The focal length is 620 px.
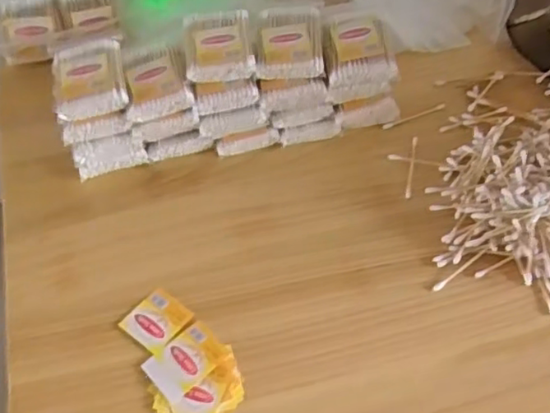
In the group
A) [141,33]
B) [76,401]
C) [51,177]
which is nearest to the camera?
[76,401]

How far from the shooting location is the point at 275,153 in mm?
564

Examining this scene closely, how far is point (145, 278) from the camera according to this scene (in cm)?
49.6

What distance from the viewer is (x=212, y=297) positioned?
1.598 feet

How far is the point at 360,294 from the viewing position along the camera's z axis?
488 millimetres

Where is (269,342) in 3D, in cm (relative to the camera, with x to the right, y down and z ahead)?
(-0.4, 10.2, 46.4)

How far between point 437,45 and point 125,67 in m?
0.32

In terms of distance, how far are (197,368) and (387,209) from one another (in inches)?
8.25

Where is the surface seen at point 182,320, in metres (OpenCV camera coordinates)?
(-0.070, 0.086, 0.472)

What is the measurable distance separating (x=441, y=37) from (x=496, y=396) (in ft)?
1.24

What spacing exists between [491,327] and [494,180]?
0.411 ft

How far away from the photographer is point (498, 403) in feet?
1.44

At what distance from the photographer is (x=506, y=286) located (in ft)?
1.62

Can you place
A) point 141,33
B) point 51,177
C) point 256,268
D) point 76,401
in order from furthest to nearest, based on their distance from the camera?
point 141,33
point 51,177
point 256,268
point 76,401

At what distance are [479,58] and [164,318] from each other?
417 millimetres

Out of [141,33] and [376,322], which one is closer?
[376,322]

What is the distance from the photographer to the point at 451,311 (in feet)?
1.58

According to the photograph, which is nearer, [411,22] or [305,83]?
[305,83]

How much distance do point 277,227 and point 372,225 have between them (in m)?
0.08

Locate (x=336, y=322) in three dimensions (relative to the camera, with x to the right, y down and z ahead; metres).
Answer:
(0.047, 0.089, 0.472)

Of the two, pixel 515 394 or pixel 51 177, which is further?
pixel 51 177

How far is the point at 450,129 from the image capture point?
583 mm

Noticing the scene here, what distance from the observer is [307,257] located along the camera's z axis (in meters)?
0.50
